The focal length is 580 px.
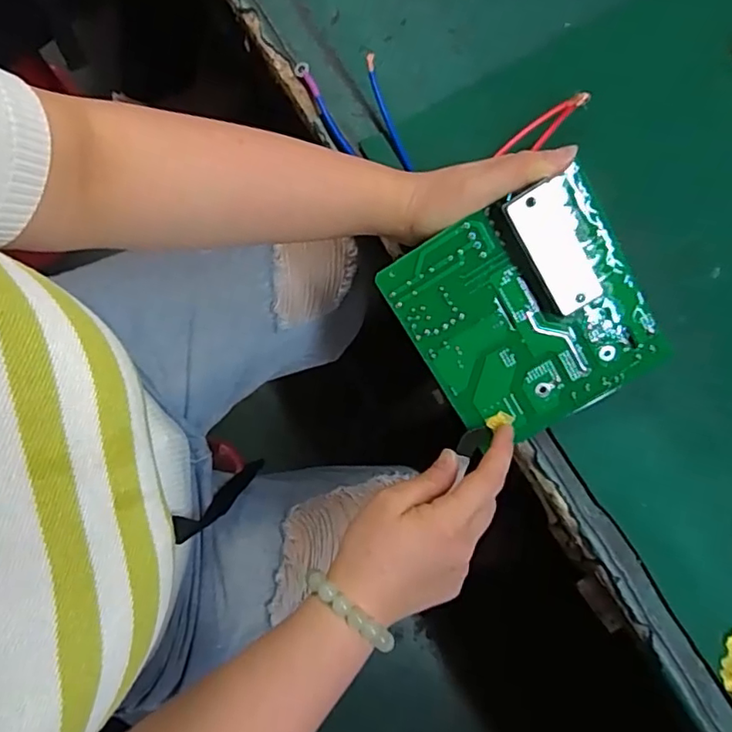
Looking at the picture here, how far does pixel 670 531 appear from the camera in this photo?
43.3cm

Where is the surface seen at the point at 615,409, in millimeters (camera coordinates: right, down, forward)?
(190, 34, 460)

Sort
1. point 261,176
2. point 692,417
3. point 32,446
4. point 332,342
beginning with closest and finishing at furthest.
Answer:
1. point 32,446
2. point 261,176
3. point 692,417
4. point 332,342

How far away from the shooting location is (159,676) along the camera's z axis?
47.0 cm

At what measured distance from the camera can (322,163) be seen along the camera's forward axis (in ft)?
1.198

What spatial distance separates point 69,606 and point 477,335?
27.9 cm

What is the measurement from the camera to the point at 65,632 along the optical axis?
0.219 m

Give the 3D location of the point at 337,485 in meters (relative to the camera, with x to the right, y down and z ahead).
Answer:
(-0.031, 0.124, 0.597)

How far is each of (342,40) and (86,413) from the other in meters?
0.381

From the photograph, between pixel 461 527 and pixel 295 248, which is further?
pixel 295 248

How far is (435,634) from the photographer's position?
1.050m

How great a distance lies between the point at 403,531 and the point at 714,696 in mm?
243

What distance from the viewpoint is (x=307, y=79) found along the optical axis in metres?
0.455

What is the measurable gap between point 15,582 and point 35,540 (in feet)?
0.053

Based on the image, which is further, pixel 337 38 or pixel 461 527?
pixel 337 38

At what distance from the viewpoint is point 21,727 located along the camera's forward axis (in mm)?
196

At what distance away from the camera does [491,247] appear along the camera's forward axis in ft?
1.209

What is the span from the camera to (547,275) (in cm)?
36.1

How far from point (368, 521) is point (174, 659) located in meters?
0.252

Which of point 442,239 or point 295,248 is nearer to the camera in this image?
point 442,239

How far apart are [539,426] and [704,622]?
0.554 feet

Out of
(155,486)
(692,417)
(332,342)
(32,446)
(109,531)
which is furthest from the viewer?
(332,342)

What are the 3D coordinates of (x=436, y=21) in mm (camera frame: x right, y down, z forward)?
(56, -284, 483)
